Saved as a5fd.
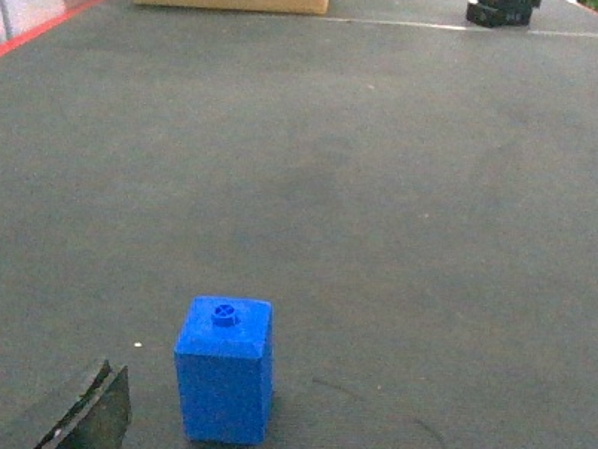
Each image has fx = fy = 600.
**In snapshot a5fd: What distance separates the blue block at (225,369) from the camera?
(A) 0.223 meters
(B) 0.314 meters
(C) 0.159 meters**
(B)

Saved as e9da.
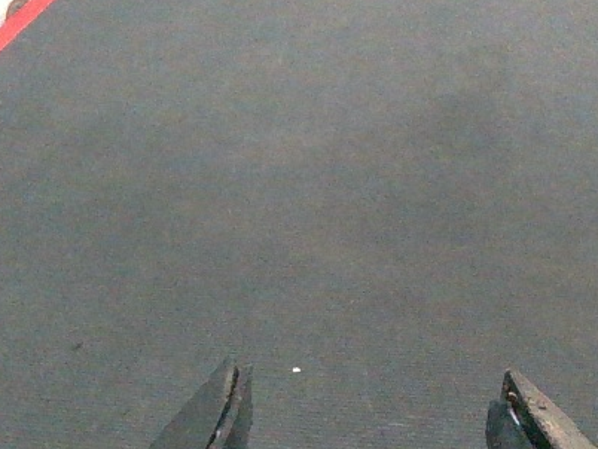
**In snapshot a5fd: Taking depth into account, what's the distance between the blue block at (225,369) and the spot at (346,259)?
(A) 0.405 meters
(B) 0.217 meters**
(B)

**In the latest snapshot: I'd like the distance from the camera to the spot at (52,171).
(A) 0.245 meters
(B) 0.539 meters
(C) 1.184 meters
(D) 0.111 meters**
(B)

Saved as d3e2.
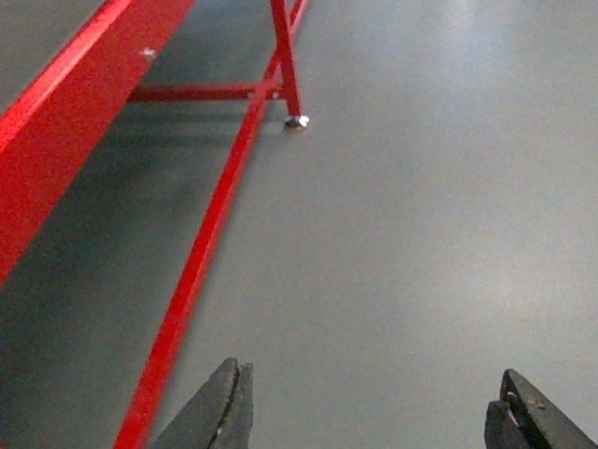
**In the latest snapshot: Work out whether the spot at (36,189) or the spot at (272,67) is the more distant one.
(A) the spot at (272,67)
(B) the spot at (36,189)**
(A)

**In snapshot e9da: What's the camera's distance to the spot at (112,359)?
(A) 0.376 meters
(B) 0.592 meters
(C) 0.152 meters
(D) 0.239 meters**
(A)

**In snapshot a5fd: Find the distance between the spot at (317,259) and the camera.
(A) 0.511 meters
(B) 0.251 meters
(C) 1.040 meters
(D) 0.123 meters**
(A)

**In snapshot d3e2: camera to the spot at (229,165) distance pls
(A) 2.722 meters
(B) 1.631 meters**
(B)

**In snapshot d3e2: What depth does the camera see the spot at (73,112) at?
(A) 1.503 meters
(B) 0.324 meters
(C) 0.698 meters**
(C)

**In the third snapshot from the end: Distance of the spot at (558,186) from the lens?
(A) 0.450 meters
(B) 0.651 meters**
(B)

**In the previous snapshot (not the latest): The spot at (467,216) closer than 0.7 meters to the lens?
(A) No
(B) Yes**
(B)

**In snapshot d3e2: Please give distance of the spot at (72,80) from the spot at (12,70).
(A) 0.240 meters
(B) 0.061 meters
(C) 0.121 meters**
(B)

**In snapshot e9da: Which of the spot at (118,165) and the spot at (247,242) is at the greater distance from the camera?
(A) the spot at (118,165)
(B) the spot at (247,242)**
(A)

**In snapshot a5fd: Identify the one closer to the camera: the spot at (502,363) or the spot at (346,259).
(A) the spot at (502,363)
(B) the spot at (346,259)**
(A)

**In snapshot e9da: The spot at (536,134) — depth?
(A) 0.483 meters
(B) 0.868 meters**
(A)

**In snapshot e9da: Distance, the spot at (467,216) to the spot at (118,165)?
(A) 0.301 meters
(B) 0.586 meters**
(A)

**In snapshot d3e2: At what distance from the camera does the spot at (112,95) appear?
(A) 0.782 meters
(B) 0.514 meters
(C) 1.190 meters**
(A)

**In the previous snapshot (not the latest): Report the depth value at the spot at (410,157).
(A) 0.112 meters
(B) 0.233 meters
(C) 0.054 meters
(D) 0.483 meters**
(D)

